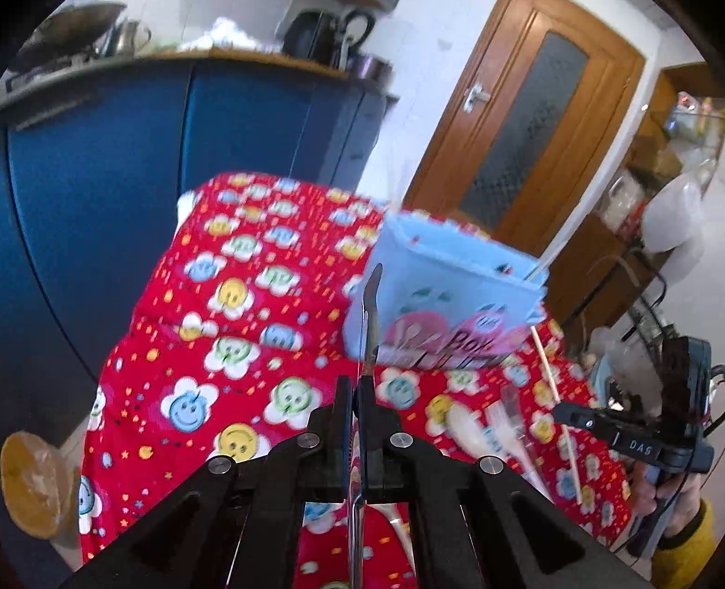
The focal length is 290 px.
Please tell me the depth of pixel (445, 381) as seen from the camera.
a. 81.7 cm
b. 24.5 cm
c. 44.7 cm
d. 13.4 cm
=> b. 24.5 cm
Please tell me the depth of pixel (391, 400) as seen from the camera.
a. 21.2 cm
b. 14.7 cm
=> a. 21.2 cm
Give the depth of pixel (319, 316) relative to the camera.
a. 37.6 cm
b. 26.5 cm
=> b. 26.5 cm
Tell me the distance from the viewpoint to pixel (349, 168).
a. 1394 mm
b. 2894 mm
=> a. 1394 mm
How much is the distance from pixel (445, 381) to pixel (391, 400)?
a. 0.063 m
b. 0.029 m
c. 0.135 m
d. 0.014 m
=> a. 0.063 m
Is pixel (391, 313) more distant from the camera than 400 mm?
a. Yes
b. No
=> b. No
